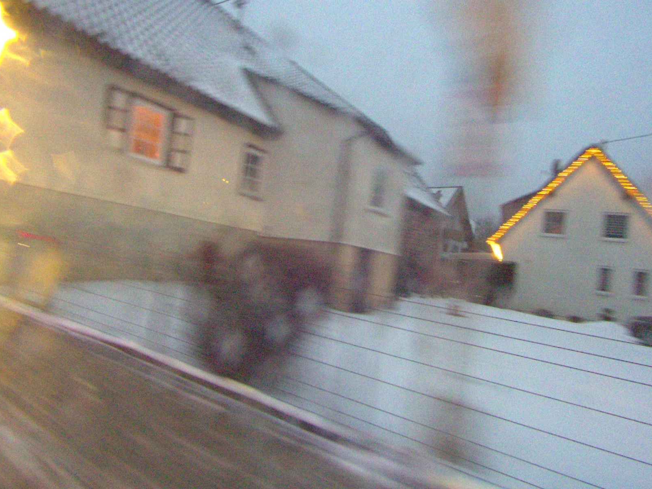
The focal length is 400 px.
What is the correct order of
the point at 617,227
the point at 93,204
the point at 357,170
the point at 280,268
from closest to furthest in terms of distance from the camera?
the point at 280,268
the point at 93,204
the point at 357,170
the point at 617,227

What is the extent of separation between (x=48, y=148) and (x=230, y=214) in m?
4.30

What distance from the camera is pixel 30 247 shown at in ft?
20.8

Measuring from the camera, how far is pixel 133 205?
29.3 ft

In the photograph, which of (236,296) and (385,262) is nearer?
(236,296)

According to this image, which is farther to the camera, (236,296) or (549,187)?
(549,187)

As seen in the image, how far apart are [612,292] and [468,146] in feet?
71.9

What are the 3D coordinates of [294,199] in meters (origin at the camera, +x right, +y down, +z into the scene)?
(-0.86, -1.18, 11.22)

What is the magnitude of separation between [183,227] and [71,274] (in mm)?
2592

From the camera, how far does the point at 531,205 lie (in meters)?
21.1

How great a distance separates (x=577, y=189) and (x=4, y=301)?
76.1 ft

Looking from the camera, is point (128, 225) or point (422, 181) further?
point (422, 181)

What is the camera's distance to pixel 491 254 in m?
27.6

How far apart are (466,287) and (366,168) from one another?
845 centimetres

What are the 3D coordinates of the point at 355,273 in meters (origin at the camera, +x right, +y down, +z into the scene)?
(0.81, 0.74, 10.74)

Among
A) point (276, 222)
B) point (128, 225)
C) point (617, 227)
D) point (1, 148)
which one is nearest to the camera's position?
point (1, 148)

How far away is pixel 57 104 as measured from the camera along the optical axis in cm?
776

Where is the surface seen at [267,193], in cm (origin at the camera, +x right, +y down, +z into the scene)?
(-169, -142, 1185)

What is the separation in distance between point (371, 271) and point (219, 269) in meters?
7.51

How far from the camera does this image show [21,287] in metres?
6.37

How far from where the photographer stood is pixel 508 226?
70.3 feet

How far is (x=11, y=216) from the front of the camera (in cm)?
733

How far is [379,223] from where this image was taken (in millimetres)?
11447
